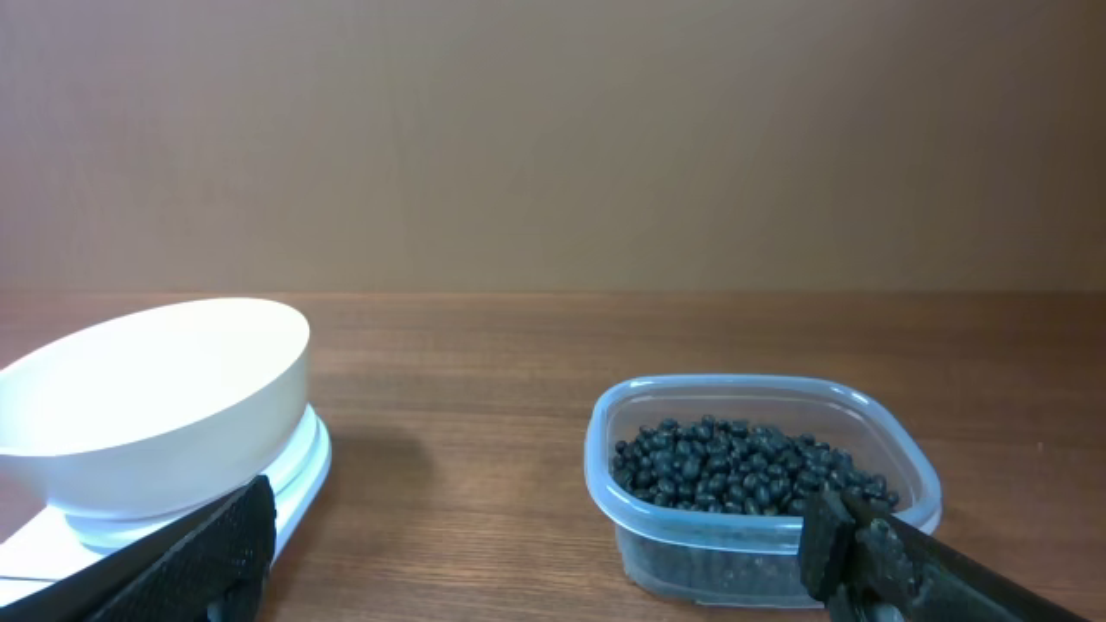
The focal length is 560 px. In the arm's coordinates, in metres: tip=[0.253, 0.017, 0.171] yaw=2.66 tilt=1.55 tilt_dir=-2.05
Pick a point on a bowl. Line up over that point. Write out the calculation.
Bowl: at (151, 406)
Spot straight below the gripper: below the image
Error right in the image: about -0.274 m
Error up in the image: about 0.238 m
Image right, in the arm's axes = (cos(yaw), sin(yaw)) = (cos(2.66), sin(2.66)) = (-0.886, 0.463)
Image up, in the arm's axes = (-sin(yaw), cos(yaw)) = (-0.463, -0.886)
Move = error right * image right + error up * image up = -0.274 * (-0.886, 0.463) + 0.238 * (-0.463, -0.886) = (0.133, -0.338) m
New position = tip + move = (0.253, 0.017) + (0.133, -0.338) = (0.386, -0.321) m
Distance to move = sqrt(0.133^2 + (-0.338)^2) = 0.363 m
Lined up already (within 0.02 m)? 0.363 >= 0.02, so no
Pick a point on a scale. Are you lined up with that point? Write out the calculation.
Scale: at (59, 543)
Spot straight below the gripper: below the image
Error right in the image: about -0.272 m
Error up in the image: about 0.145 m
Image right, in the arm's axes = (cos(yaw), sin(yaw)) = (cos(2.66), sin(2.66)) = (-0.886, 0.463)
Image up, in the arm's axes = (-sin(yaw), cos(yaw)) = (-0.463, -0.886)
Move = error right * image right + error up * image up = -0.272 * (-0.886, 0.463) + 0.145 * (-0.463, -0.886) = (0.174, -0.254) m
New position = tip + move = (0.253, 0.017) + (0.174, -0.254) = (0.427, -0.237) m
Distance to move = sqrt(0.174^2 + (-0.254)^2) = 0.308 m
Lined up (within 0.02 m)? 0.308 >= 0.02, so no
